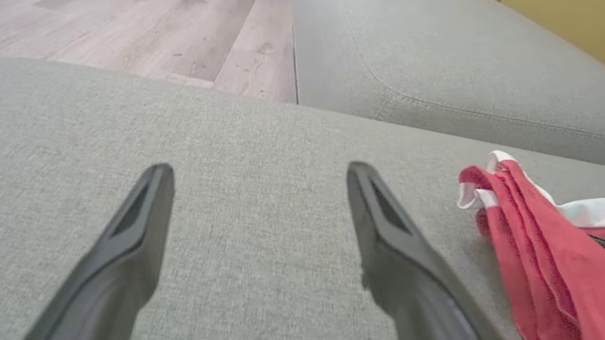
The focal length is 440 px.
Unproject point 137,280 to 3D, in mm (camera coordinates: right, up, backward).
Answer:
(-30, -20, -78)

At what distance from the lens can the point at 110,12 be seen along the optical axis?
1.49 meters

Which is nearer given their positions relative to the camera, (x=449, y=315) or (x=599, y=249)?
(x=449, y=315)

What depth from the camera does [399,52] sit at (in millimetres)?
649

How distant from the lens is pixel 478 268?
24.3cm

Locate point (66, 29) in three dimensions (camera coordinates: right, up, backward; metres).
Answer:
(-0.749, 0.445, -1.283)

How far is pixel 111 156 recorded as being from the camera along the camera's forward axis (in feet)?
0.84

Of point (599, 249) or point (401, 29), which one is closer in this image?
point (599, 249)

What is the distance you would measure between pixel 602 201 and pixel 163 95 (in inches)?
12.23

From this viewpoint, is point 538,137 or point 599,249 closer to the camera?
point 599,249

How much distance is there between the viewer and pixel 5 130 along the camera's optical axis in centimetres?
25.8

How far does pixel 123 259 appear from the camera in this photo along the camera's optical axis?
0.07 metres

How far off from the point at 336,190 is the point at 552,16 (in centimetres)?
122.1

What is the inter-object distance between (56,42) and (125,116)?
112.5 centimetres

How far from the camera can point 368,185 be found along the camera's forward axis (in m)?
0.10

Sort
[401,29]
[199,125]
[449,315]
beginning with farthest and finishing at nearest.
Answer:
[401,29] > [199,125] > [449,315]

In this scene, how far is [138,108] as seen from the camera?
31.9 centimetres

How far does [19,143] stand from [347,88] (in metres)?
0.47

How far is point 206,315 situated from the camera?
7.16 inches

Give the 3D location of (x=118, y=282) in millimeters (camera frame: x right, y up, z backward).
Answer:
(-31, -19, -72)

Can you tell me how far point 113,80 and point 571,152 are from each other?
1.872ft

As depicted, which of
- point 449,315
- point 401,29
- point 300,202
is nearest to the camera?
point 449,315

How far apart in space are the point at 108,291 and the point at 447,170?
297 millimetres
